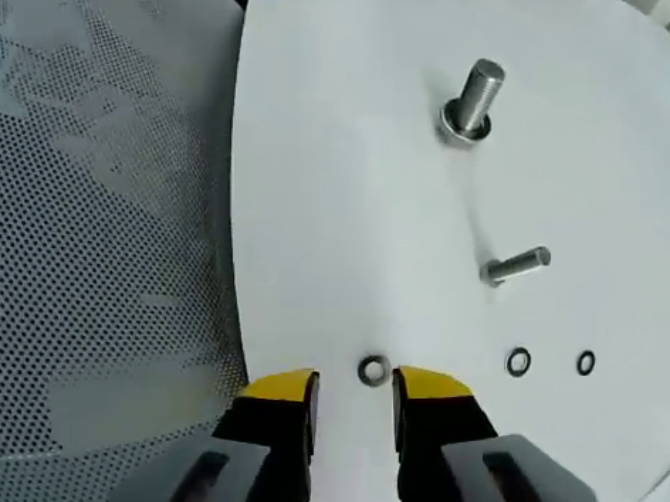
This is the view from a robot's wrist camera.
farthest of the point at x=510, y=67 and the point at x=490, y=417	The point at x=510, y=67
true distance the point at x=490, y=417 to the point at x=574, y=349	7.8 centimeters
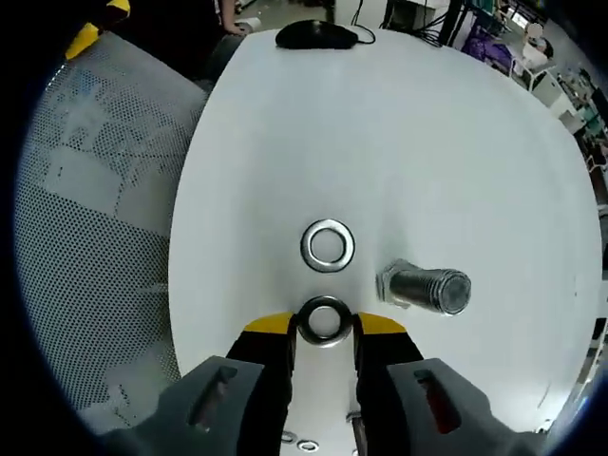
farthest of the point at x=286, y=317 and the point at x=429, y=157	The point at x=429, y=157
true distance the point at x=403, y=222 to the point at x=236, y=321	14.2 centimeters
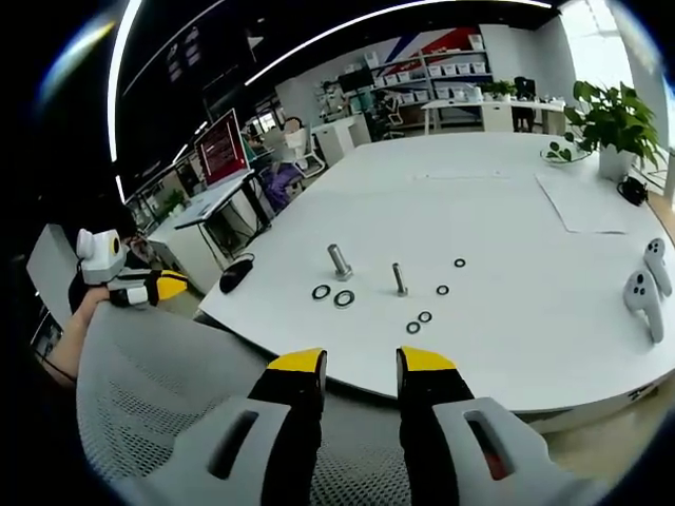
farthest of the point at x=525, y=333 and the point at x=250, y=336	The point at x=250, y=336
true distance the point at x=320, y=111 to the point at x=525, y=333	605.9 centimeters
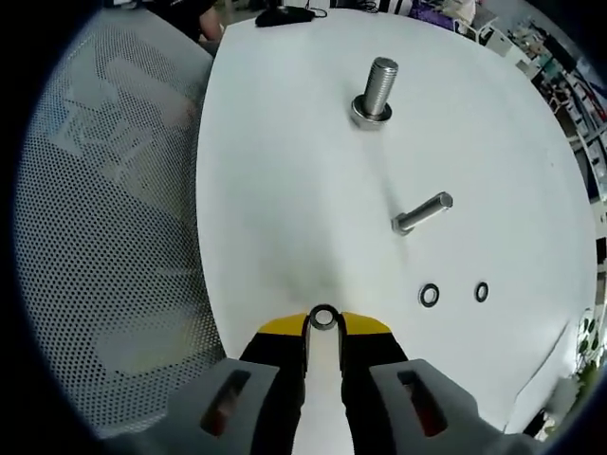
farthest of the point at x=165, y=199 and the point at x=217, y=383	The point at x=165, y=199
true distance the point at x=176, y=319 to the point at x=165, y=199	11.4 centimeters
